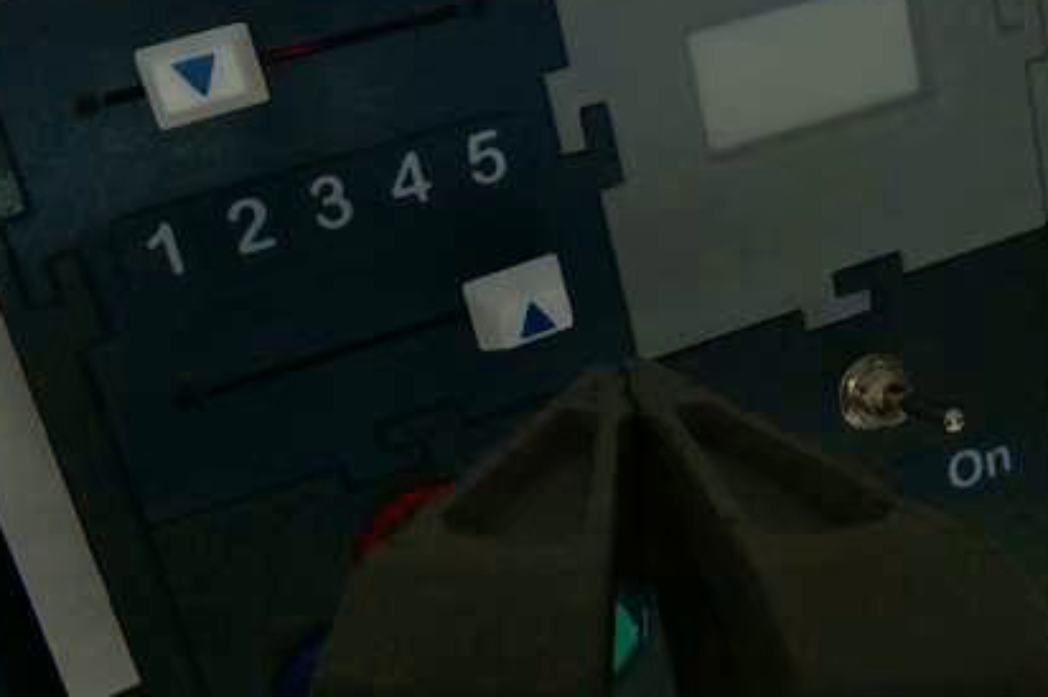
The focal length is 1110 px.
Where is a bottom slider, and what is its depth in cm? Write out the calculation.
Pixel: (517, 311)
Edge pixels: (472, 321), (566, 289)
Size in the image = √((566 - 472)² + (321 - 289)²) = 99 px
Actual size ≈ 1.8 cm
Distance = focal length × actual size / size in the image = 1110 × 1.8 / 99 = 20.2 cm
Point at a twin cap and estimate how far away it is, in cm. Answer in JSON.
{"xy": [197, 75], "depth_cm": 17.8}
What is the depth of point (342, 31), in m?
0.197
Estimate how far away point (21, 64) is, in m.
0.184
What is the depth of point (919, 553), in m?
0.083
